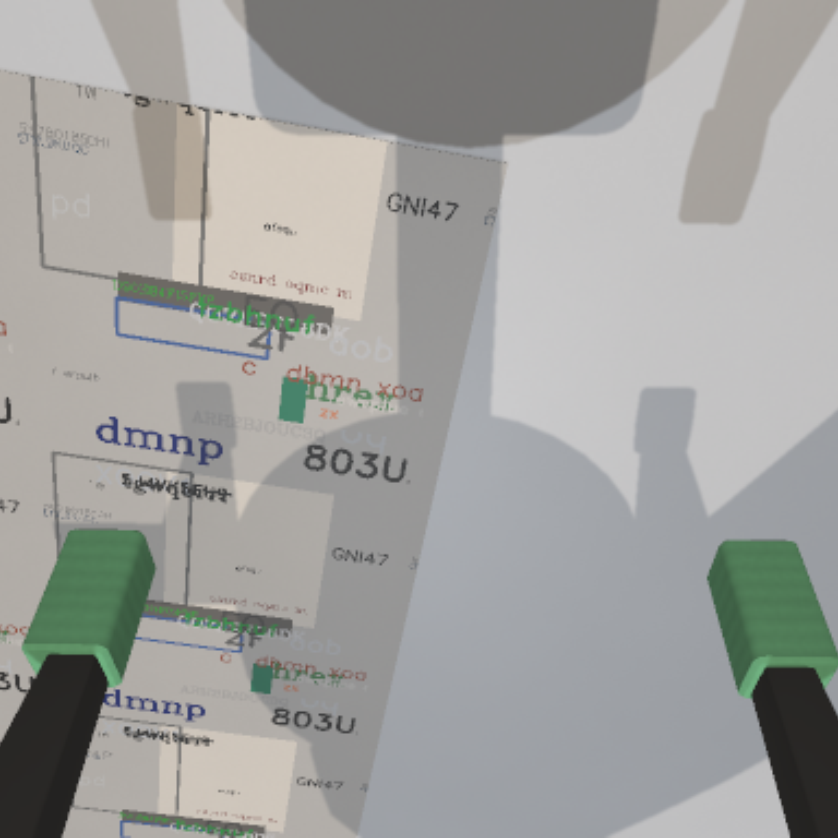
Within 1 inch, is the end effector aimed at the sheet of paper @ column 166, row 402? No.
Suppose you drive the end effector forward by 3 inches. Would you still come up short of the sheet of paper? No.
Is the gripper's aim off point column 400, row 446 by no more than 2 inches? Yes.
